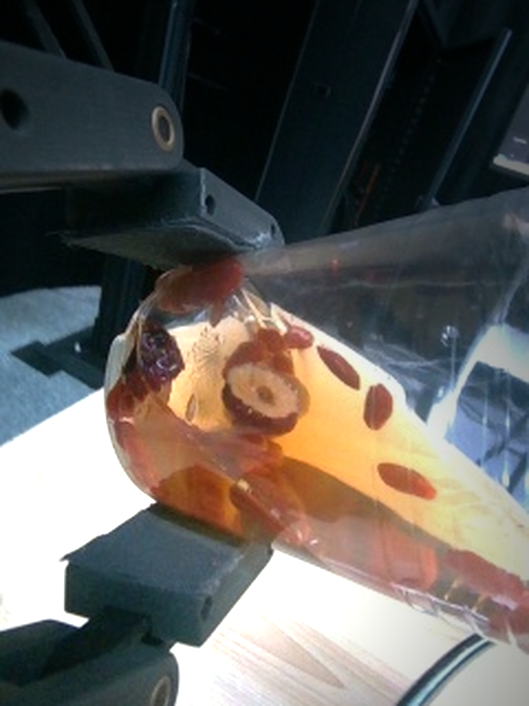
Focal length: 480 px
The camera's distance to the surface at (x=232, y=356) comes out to 7.9cm.
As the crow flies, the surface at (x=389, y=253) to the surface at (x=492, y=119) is 186.2cm.
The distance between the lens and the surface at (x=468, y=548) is 6.1cm.
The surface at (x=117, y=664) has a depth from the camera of 6.6cm.
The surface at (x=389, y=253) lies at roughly 7.0cm from the camera.
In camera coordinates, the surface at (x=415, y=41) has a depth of 158.4cm.
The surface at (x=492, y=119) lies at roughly 158.7cm from the camera.
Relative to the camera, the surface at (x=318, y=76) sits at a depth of 125.6cm.
